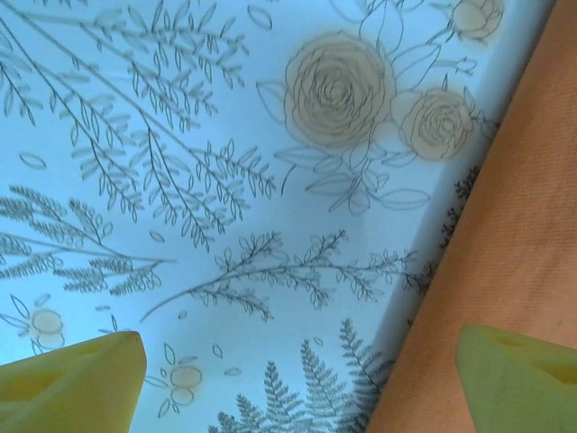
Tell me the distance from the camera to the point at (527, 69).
12.5 cm
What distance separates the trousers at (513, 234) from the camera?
12.3 cm
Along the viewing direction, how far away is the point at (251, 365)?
14.9 cm
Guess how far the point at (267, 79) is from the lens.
12.0 cm
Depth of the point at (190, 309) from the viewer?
13.9 cm
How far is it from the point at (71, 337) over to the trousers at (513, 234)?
16.9 cm
